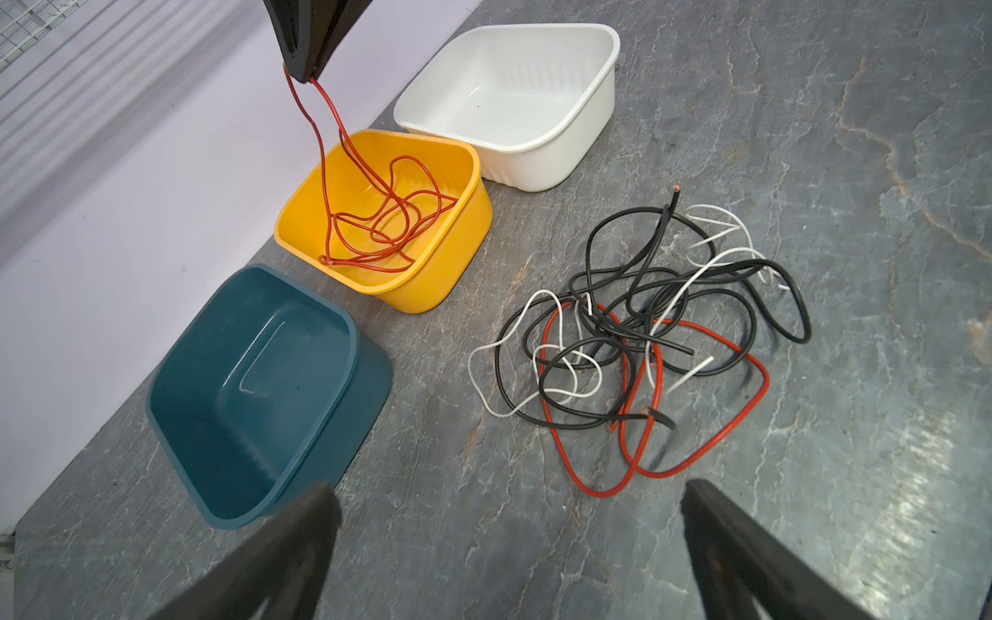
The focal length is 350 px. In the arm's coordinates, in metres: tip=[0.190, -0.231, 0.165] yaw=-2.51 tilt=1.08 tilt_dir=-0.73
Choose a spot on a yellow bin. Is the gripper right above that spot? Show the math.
Yellow bin: pixel (415, 289)
Spot straight below the gripper: (590, 527)
Offset right in the picture ≈ -0.116 m
Offset up in the picture ≈ 0.167 m
Picture right, in the arm's axes = (cos(yaw), sin(yaw)) = (cos(-2.51), sin(-2.51)) = (-0.807, -0.590)
Picture up, in the arm's axes = (-sin(yaw), cos(yaw)) = (0.590, -0.807)
Move = offset right × picture right + offset up × picture up = -0.116 × (-0.807, -0.590) + 0.167 × (0.590, -0.807) = (0.192, -0.066) m
Goal = tip + move = (0.190, -0.231) + (0.192, -0.066) = (0.382, -0.297) m
Distance to move = √(0.192² + (-0.066)²) = 0.203 m
Lined up (within 0.02 m)? 0.203 ≥ 0.02, so no
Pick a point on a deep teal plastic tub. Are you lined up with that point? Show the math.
Deep teal plastic tub: pixel (270, 384)
Spot straight below the gripper: (590, 527)
Offset right in the picture ≈ -0.322 m
Offset up in the picture ≈ 0.133 m
Picture right, in the arm's axes = (cos(yaw), sin(yaw)) = (cos(-2.51), sin(-2.51)) = (-0.807, -0.590)
Picture up, in the arm's axes = (-sin(yaw), cos(yaw)) = (0.590, -0.807)
Move = offset right × picture right + offset up × picture up = -0.322 × (-0.807, -0.590) + 0.133 × (0.590, -0.807) = (0.338, 0.083) m
Goal = tip + move = (0.190, -0.231) + (0.338, 0.083) = (0.528, -0.148) m
Distance to move = √(0.338² + 0.083²) = 0.348 m
Lined up (within 0.02 m)? 0.348 ≥ 0.02, so no
